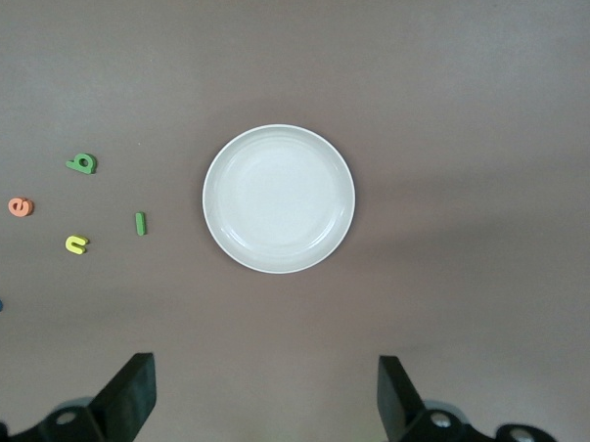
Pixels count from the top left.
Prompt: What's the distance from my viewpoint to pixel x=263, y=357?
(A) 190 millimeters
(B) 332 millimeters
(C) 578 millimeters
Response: C

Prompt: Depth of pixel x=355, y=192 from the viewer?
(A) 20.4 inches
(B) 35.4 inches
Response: A

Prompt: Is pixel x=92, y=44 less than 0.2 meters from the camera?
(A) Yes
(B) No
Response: B

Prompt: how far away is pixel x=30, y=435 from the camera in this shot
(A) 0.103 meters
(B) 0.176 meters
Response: A

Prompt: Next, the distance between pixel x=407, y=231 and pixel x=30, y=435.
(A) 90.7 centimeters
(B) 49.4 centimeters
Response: B

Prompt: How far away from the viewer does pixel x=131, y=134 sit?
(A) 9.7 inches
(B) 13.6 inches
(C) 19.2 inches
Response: C

